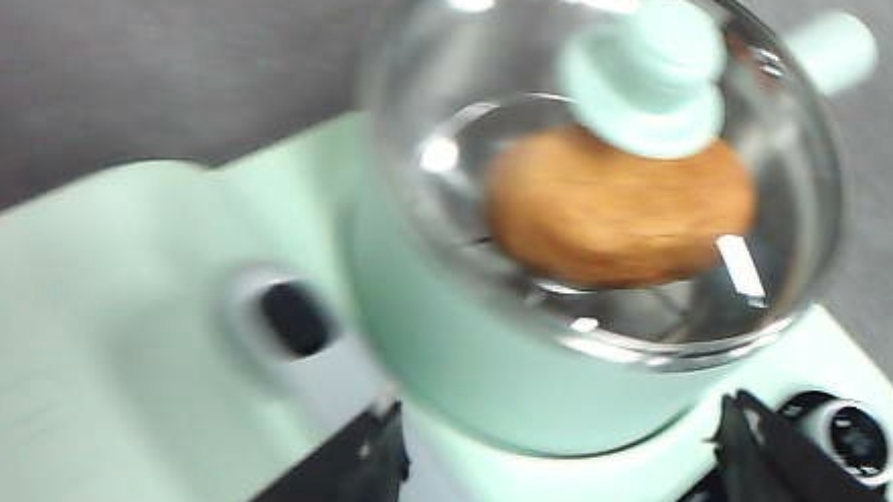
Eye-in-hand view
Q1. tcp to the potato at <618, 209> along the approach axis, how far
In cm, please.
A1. 15.9 centimetres

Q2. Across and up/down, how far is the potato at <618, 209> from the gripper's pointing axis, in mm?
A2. right: 16 millimetres / down: 30 millimetres

